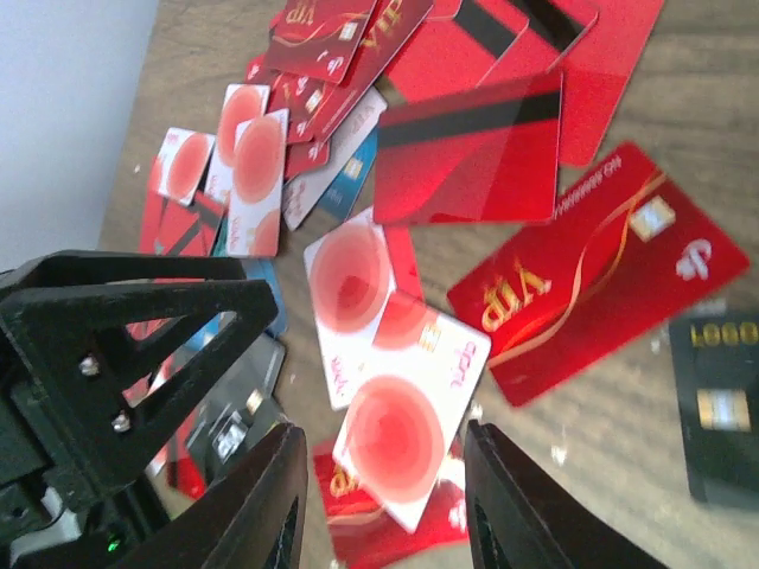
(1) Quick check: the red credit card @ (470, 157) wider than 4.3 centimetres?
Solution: yes
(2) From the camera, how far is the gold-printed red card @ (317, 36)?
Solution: It's roughly 252 millimetres from the lens.
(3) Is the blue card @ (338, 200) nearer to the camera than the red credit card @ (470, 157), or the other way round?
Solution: That would be the red credit card.
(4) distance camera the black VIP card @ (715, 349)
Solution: It's about 129 millimetres away.
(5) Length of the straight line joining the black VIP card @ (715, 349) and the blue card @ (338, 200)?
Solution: Straight line: 170 millimetres.
